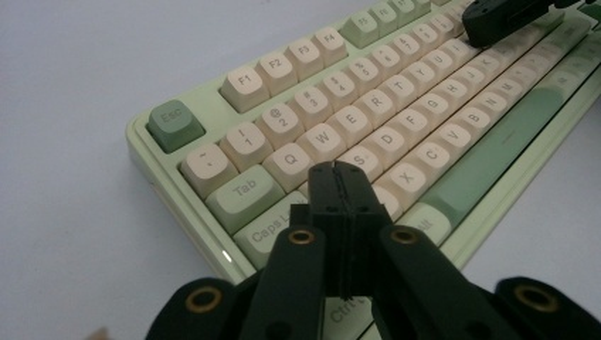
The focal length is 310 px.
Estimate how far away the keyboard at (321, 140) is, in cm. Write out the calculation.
Real size: about 23.4 cm
Edges: (130, 154), (576, 123)
Apparent size = sqrt((576 - 130)^2 + (154 - 123)^2) = 447 px
Distance from the camera = focal length * real size / apparent size = 310 * 23.4 / 447 = 16.2 cm
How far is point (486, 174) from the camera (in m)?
0.139
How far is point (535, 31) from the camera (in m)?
0.204
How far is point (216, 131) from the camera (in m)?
0.140
